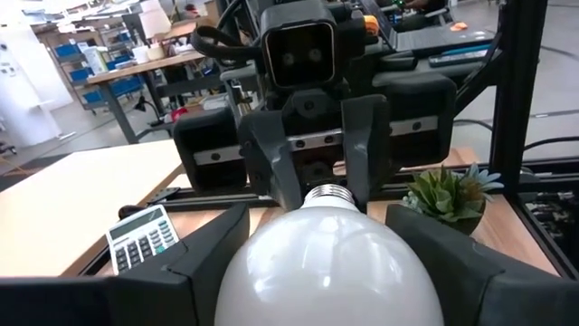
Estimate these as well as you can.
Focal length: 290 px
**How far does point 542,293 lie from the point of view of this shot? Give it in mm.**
47 millimetres

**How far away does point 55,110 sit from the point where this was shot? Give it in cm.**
470.7 centimetres

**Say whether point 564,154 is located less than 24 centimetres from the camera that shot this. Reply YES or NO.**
NO

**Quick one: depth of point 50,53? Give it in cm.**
448.2 centimetres

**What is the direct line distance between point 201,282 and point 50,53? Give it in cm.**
603.9 centimetres

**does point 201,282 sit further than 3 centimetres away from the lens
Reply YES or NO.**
YES

